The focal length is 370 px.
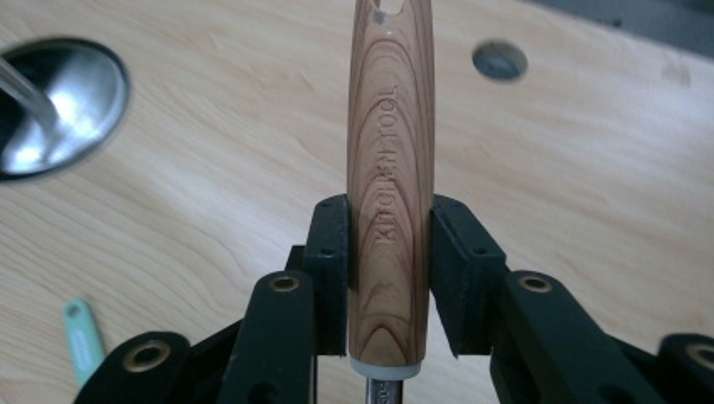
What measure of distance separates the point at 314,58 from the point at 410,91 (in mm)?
259

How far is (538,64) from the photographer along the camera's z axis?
0.323 m

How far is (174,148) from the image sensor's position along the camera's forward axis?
0.937 feet

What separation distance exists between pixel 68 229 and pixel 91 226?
0.016m

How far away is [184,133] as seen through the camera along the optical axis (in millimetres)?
291

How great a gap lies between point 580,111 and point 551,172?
68 mm

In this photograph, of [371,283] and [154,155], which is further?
[154,155]

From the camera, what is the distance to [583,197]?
0.273 meters

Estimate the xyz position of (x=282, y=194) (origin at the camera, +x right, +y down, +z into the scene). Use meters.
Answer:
(-0.055, -0.005, 0.271)

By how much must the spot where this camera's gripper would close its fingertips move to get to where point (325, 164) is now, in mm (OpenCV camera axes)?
(-32, -35, 169)

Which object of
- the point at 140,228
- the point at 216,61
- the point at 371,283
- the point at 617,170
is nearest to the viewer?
the point at 371,283

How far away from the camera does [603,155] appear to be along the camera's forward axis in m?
0.288

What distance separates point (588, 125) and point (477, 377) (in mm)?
220

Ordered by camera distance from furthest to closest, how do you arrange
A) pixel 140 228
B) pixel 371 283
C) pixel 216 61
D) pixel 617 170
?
pixel 216 61 → pixel 617 170 → pixel 140 228 → pixel 371 283

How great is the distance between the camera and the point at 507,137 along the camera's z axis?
0.293 m

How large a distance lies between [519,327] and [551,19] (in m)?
0.378

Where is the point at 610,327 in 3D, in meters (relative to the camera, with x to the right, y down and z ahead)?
(0.166, 0.082, 0.237)

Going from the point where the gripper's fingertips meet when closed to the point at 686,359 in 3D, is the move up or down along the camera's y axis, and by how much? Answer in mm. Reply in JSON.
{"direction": "down", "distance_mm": 18}

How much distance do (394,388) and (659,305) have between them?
0.247 meters

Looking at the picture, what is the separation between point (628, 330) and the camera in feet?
0.775

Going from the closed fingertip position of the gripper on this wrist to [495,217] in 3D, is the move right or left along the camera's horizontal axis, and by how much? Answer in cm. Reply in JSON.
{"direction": "right", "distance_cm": 9.3}

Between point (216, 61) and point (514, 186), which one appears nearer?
point (514, 186)

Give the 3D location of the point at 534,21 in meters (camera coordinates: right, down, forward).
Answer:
(0.169, -0.172, 0.344)

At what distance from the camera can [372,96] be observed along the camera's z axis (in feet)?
0.296

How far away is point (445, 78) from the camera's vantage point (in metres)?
0.316

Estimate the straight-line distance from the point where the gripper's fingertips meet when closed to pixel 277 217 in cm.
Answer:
16.5

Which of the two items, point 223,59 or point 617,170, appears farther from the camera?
point 223,59
